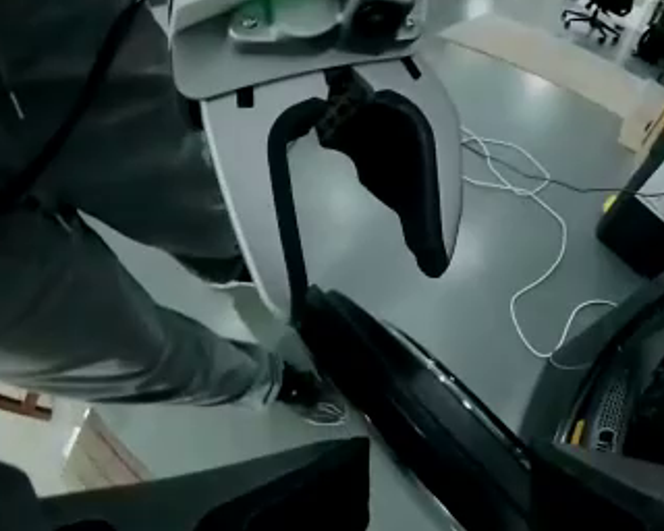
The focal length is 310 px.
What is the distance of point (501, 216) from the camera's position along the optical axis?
1002 millimetres

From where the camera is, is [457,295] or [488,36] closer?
[457,295]

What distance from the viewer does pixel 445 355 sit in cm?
80.9

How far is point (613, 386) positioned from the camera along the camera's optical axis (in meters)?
0.37

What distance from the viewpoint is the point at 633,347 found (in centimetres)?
35.0

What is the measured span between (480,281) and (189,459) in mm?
1021

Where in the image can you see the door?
(430, 436)

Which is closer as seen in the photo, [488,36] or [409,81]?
[409,81]

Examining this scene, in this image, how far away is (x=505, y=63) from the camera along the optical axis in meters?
1.59

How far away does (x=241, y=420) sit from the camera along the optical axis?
87.2 cm

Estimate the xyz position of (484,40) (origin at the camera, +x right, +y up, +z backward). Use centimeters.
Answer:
(90.9, 160.7, -178.0)

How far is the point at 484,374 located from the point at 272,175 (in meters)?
0.83

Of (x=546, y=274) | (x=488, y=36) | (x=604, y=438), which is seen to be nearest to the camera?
(x=604, y=438)

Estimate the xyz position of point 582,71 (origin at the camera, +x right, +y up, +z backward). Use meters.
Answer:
(1.569, 1.437, -1.539)

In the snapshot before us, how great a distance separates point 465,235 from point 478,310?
0.28 metres

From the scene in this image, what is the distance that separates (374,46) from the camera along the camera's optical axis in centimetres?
12.0

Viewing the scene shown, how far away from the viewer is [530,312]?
805 millimetres

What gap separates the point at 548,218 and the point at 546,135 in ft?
1.80
